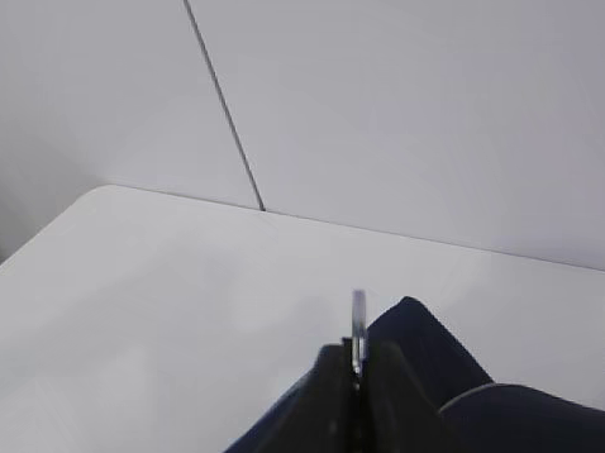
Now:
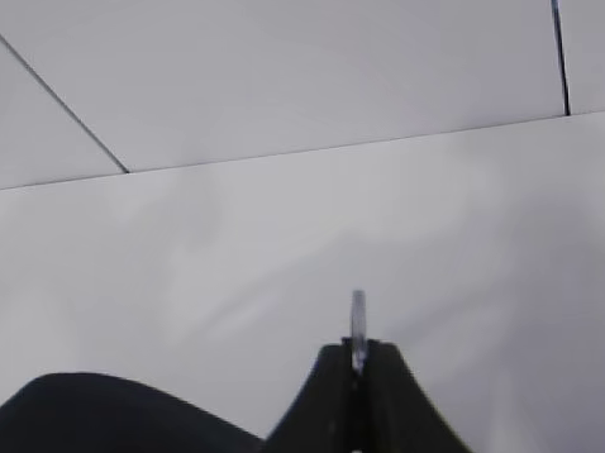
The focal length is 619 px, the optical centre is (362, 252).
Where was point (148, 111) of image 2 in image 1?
[306, 167]
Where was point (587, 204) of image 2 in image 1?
out of view
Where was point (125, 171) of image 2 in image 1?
[262, 208]
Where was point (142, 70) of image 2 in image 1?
[317, 134]
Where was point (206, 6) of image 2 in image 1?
[397, 104]
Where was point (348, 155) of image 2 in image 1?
[467, 255]
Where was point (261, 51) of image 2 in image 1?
[427, 150]
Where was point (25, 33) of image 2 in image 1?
[234, 78]
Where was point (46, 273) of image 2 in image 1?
[170, 276]
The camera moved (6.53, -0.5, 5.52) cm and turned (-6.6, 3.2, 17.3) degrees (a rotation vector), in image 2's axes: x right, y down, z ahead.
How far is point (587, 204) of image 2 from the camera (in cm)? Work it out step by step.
Match in image 1: out of view, so can't triangulate
Estimated depth ≈ 41.2 cm
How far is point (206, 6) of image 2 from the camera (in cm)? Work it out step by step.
Match in image 1: (397, 104)
Lens distortion: small
Without the rotation = (397, 104) rotated by (6.6, -3.2, -17.3) degrees = (305, 28)
Shift in x = 305 − 206 = 99 px
Pixels from centre = 305 − 362 = -57 px
Depth = (focal length × move right − pixels from centre × move ahead) / shift = (619 × 6.53 − (-57) × 5.52) / 99 = (4042.07 − (-314.64)) / 99 = 4356.71 / 99 = 44.0 cm
